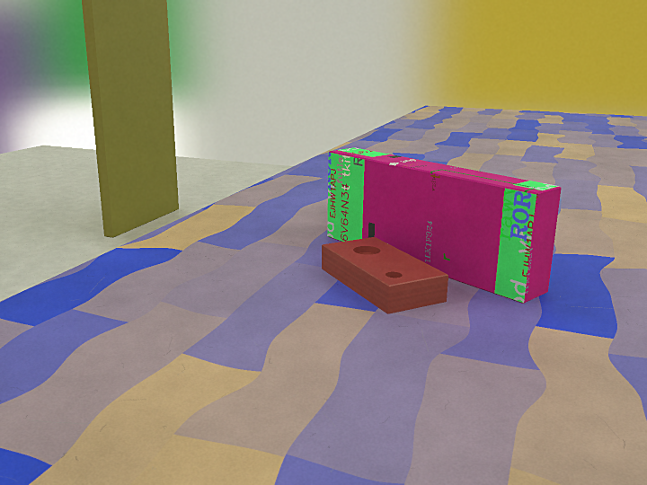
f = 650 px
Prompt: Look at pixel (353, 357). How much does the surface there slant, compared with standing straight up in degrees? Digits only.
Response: 90

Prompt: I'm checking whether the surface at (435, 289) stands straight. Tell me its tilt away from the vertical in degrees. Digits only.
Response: 0

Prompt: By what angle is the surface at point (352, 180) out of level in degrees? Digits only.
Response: 90

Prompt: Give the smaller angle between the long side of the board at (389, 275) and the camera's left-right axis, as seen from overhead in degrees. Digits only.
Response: 63

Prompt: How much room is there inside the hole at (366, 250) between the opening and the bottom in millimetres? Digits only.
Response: 4

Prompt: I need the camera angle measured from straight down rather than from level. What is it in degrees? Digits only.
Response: 72

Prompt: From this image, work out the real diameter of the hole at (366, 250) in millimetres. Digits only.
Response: 16

